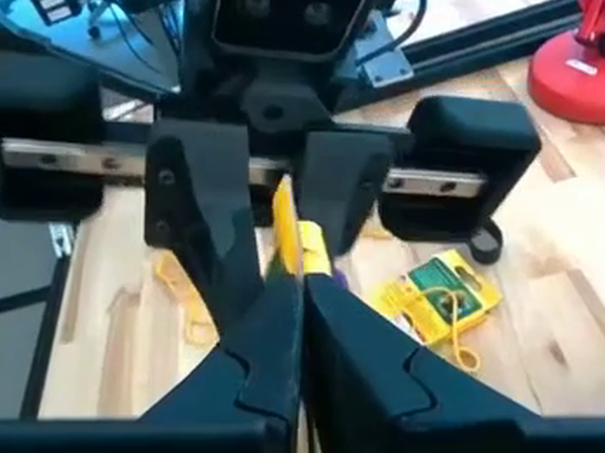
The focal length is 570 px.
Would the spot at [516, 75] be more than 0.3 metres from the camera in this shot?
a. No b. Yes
b
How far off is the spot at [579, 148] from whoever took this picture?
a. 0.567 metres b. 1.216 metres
a
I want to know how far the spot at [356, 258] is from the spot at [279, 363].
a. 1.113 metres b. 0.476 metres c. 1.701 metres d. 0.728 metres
b
